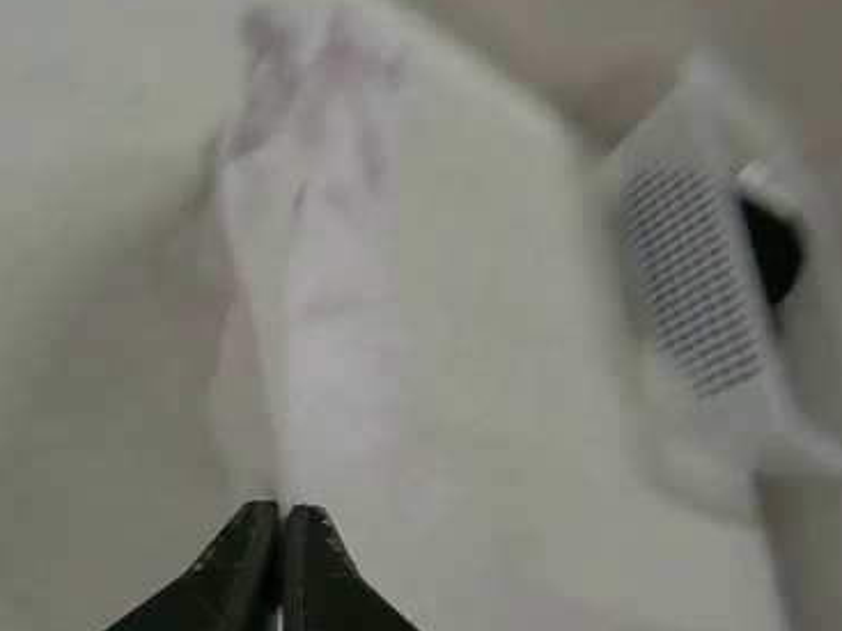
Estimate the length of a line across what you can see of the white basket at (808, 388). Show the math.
Real size ≈ 35.6 cm
Opposite edges: (681, 72), (796, 473)
Size in pixels = √((796 − 681)² + (473 − 72)²) = 417 px
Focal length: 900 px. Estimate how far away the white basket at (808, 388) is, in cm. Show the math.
Depth = focal length × real size / size in pixels = 900 × 35.6 / 417 = 76.8 cm
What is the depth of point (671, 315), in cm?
71.2
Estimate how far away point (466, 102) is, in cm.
64.4
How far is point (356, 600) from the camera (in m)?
0.099
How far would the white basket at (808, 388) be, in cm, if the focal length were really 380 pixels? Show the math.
Depth = focal length × real size / size in pixels = 380 × 35.6 / 417 = 32.4 cm
